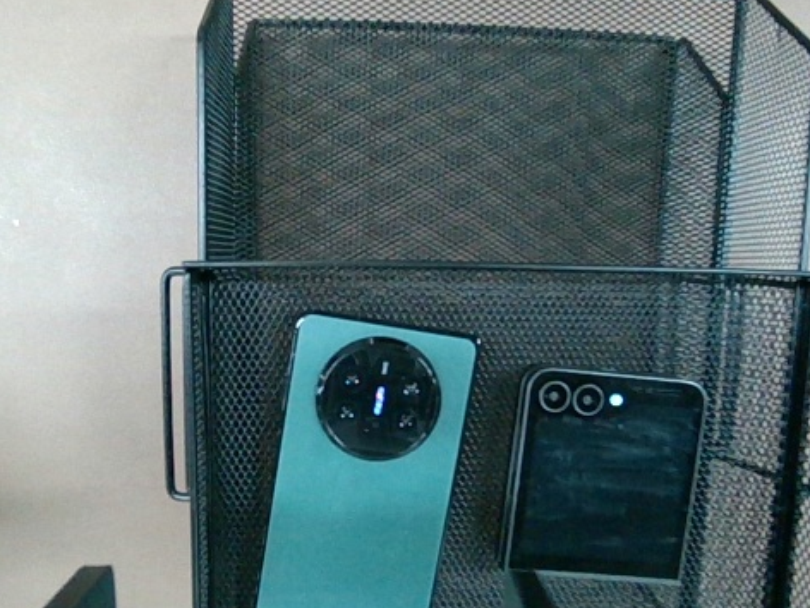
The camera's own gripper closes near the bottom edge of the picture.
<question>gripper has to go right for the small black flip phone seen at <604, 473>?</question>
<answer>yes</answer>
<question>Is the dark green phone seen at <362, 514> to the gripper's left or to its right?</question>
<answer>right</answer>
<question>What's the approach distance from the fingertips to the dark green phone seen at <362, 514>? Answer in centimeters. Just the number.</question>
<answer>9.3</answer>
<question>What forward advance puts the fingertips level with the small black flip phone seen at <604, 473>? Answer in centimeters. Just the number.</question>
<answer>9.5</answer>
